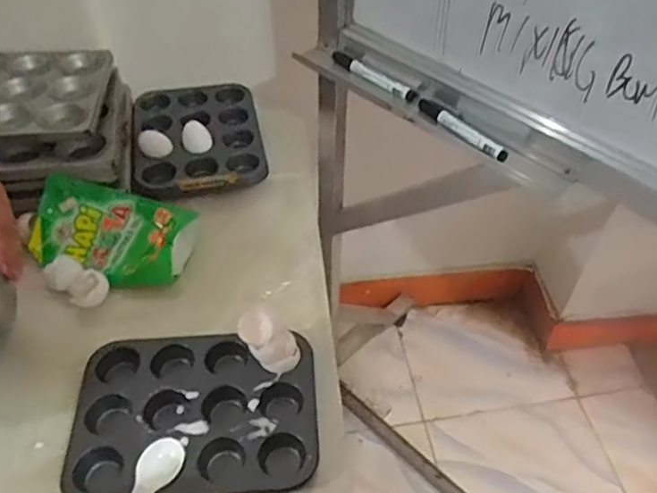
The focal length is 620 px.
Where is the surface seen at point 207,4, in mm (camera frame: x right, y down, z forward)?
(-196, -394, 1026)

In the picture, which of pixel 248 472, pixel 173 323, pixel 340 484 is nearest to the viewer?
pixel 248 472

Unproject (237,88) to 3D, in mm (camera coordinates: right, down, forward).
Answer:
(-149, -259, 1031)

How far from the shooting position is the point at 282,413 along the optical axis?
673mm

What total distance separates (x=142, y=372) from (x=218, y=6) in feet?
2.047

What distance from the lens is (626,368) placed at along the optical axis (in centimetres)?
158.4

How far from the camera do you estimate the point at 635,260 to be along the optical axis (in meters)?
1.391

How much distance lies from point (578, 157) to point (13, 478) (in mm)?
684

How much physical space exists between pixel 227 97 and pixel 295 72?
127 millimetres

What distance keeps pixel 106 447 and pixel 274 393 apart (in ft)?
0.577

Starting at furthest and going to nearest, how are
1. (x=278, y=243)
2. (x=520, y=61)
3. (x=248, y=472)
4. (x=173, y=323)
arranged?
(x=278, y=243), (x=173, y=323), (x=520, y=61), (x=248, y=472)

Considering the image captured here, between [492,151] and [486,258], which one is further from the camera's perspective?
[486,258]

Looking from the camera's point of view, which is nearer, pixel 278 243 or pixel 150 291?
pixel 150 291

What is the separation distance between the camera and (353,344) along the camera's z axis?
1.446 meters

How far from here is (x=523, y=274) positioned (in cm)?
156.1

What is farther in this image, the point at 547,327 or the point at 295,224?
the point at 547,327

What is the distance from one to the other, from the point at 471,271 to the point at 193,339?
3.171 feet

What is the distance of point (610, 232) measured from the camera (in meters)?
1.317

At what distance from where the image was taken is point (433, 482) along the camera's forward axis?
50.31 inches

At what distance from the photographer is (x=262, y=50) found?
3.464ft

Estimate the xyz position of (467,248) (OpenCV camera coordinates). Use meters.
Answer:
(0.330, 0.006, 1.455)

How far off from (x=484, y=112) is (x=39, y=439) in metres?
0.619

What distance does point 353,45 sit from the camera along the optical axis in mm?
836
